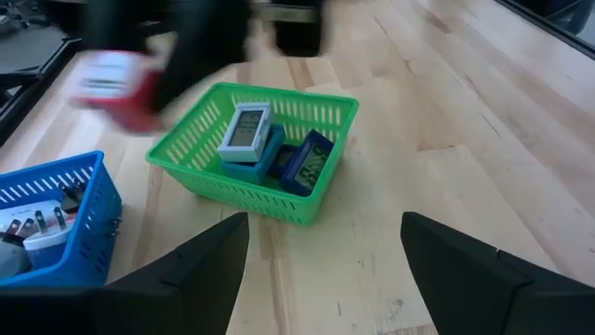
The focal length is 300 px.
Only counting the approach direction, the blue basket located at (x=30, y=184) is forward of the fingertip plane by 0.141 meters.
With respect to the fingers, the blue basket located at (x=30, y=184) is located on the left.
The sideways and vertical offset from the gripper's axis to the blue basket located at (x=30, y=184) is 0.245 meters left and 0.045 meters down.
